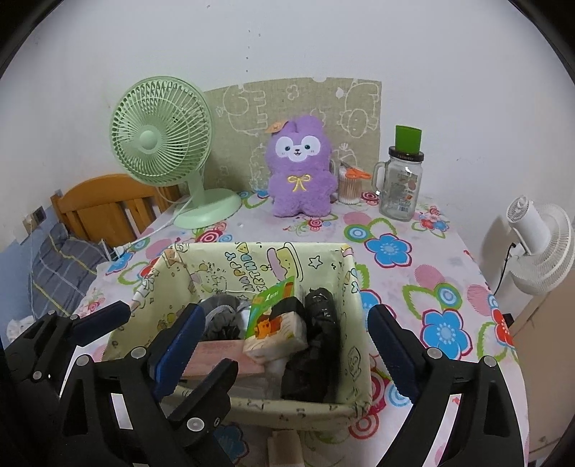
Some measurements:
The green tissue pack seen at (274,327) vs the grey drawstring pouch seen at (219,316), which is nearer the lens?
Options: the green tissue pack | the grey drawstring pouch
the green tissue pack
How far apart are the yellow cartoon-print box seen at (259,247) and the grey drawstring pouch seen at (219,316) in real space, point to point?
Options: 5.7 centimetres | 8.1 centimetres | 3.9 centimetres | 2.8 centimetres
8.1 centimetres
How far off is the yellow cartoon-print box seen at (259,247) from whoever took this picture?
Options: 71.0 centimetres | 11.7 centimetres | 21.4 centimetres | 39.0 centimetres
21.4 centimetres
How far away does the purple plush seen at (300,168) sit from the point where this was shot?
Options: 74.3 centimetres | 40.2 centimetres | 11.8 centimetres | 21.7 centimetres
40.2 centimetres
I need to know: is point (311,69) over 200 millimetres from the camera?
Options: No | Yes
Yes
